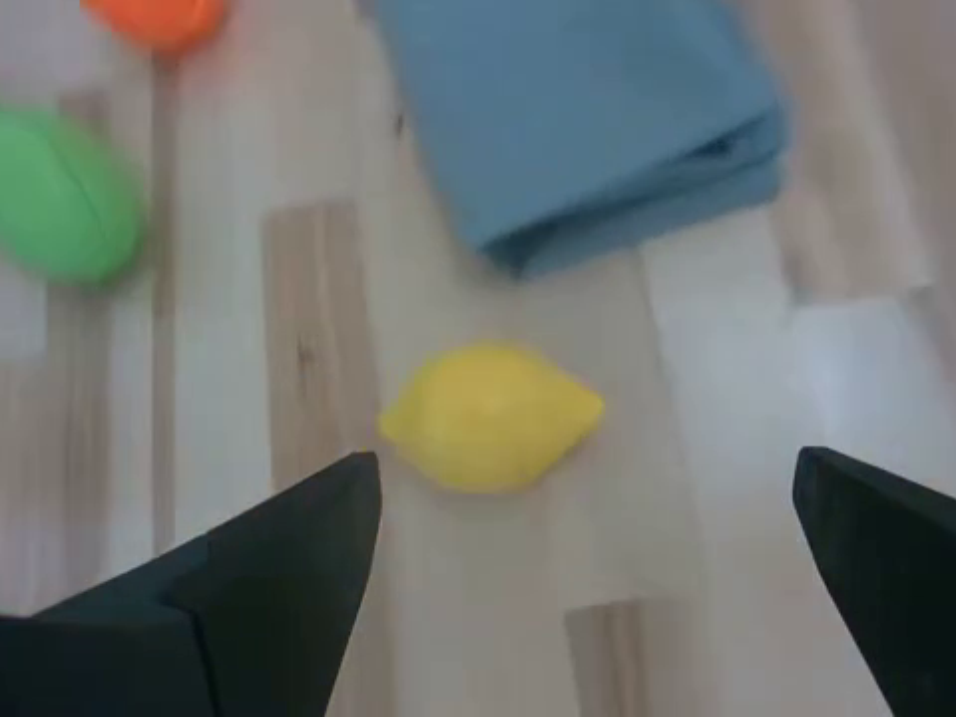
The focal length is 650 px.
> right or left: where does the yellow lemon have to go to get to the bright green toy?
left
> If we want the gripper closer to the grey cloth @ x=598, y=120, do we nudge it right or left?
right
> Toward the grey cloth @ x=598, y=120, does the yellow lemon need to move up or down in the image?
up
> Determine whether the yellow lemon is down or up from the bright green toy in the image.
down
